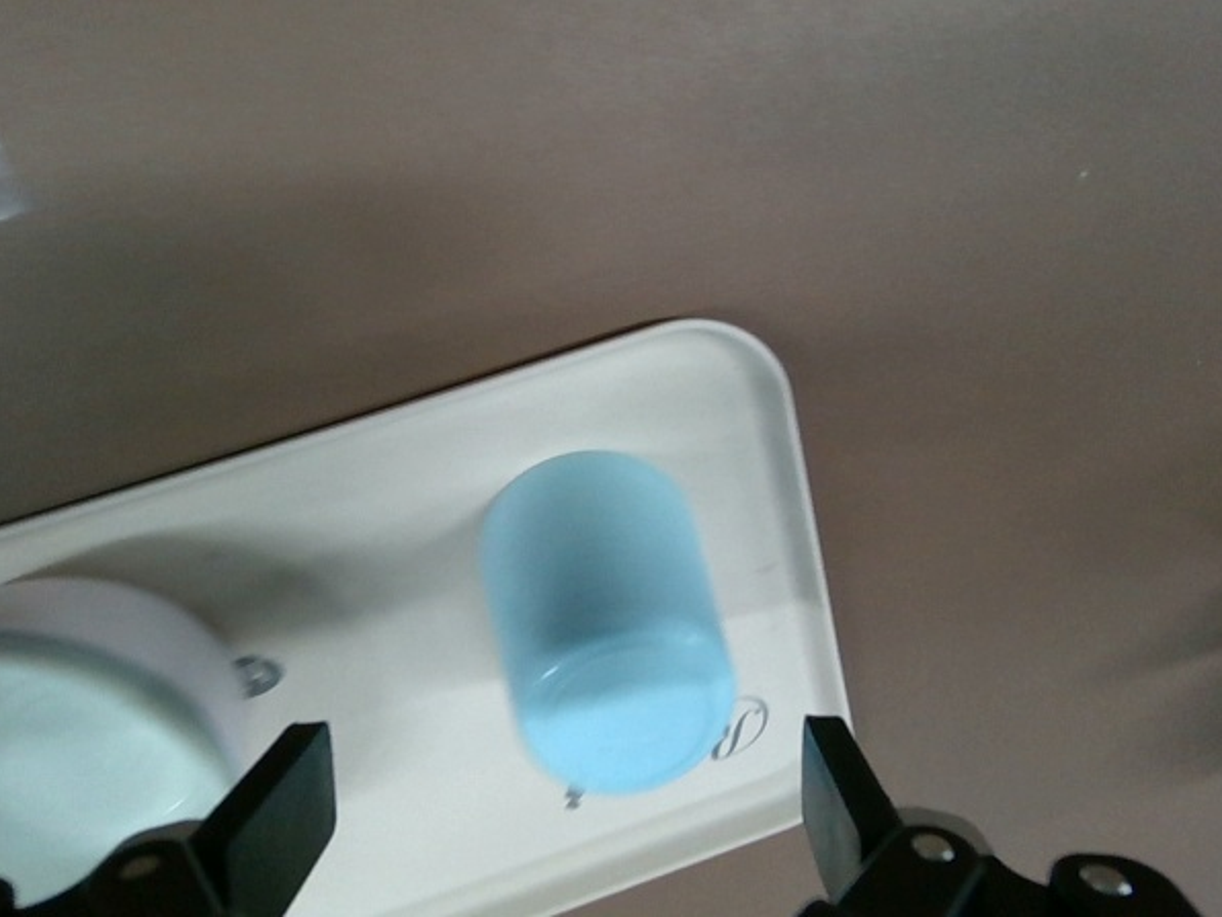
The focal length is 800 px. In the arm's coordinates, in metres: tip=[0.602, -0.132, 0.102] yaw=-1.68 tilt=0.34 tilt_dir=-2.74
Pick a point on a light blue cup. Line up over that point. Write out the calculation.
Light blue cup: at (595, 567)
Where the gripper would land: (556, 642)
Error right in the picture ~ 0.012 m
Error up in the picture ~ 0.007 m
Picture right, in the arm's axes = (cos(yaw), sin(yaw)) = (cos(-1.68), sin(-1.68)) = (-0.109, -0.994)
Picture up, in the arm's axes = (-sin(yaw), cos(yaw)) = (0.994, -0.109)
Move = error right * picture right + error up * picture up = 0.012 * (-0.109, -0.994) + 0.007 * (0.994, -0.109) = (0.006, -0.013) m
New position = tip + move = (0.602, -0.132) + (0.006, -0.013) = (0.608, -0.145) m
Length of the move = sqrt(0.006**2 + (-0.013)**2) = 0.014 m
Lined up to begin with (within 0.02 m)? 0.014 < 0.02, so yes
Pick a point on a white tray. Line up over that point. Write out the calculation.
White tray: at (320, 546)
Where the gripper would land: (556, 642)
Error right in the picture ~ -0.070 m
Error up in the picture ~ -0.011 m (measured parallel to the ground, though from here the point appears above the landing spot)
Picture right, in the arm's axes = (cos(yaw), sin(yaw)) = (cos(-1.68), sin(-1.68)) = (-0.109, -0.994)
Picture up, in the arm's axes = (-sin(yaw), cos(yaw)) = (0.994, -0.109)
Move = error right * picture right + error up * picture up = -0.070 * (-0.109, -0.994) + (-0.011) * (0.994, -0.109) = (-0.003, 0.071) m
New position = tip + move = (0.602, -0.132) + (-0.003, 0.071) = (0.599, -0.061) m
Length of the move = sqrt((-0.003)**2 + 0.071**2) = 0.071 m
Lined up to begin with (within 0.02 m)? 0.071 >= 0.02, so no
